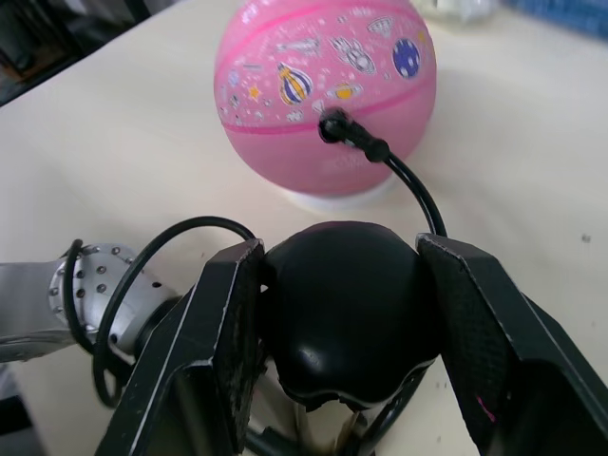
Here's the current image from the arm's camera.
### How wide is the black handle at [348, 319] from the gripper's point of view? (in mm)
Approx. 39 mm.

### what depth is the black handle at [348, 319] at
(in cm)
Approx. 7.7 cm.

